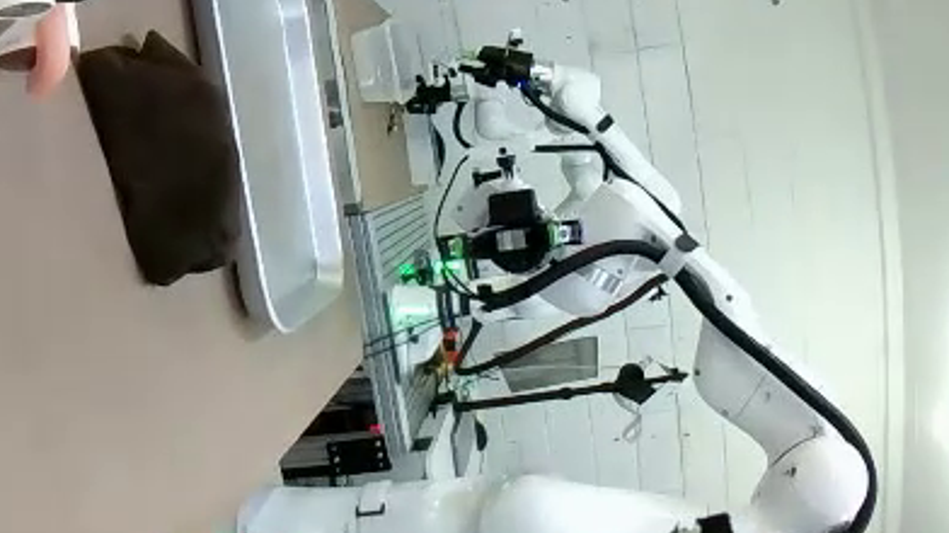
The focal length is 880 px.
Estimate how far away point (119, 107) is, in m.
0.524
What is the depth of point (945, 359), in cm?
312.8
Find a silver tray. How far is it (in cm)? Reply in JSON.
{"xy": [250, 6], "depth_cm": 84.6}
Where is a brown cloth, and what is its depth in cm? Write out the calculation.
Location: (158, 115)
Opposite edges: (139, 48), (208, 271)
Apparent size = √((208 - 139)² + (271 - 48)²) = 233 px
Physical size ≈ 15.4 cm
Distance from the camera = focal length · physical size / apparent size = 880 · 15.4 / 233 = 58.2 cm
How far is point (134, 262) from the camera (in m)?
0.555
